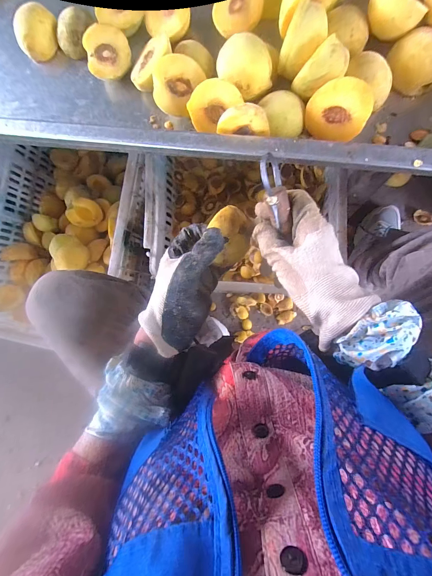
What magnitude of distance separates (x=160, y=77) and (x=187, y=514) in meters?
0.45

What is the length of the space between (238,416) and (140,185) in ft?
1.71

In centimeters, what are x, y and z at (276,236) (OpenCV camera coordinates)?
(5.8, -4.9, 26.2)

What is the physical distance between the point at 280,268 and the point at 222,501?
0.612 ft

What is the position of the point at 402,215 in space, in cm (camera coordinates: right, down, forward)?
(46.8, -18.2, 68.1)

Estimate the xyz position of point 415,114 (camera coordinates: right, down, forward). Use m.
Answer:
(0.247, -0.215, 0.335)

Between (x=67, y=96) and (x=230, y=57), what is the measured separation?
0.895 feet

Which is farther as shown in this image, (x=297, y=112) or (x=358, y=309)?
(x=297, y=112)

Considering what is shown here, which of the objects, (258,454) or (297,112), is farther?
(297,112)

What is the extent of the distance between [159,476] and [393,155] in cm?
37.2

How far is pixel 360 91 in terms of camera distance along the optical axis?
29.9cm

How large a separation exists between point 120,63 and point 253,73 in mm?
200

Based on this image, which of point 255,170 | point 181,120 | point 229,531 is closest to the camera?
point 229,531

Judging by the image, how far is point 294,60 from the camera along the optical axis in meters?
0.32

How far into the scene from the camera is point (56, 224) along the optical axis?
0.67 meters

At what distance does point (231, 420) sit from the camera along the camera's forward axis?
241 mm

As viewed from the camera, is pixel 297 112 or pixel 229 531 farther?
pixel 297 112

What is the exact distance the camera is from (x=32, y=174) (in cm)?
70.7

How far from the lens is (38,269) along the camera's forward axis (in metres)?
0.66

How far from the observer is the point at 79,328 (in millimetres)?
367

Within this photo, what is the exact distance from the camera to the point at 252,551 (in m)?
0.15

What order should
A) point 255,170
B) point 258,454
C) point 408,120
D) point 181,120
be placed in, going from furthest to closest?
point 255,170
point 181,120
point 408,120
point 258,454

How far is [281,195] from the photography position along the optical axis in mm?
251
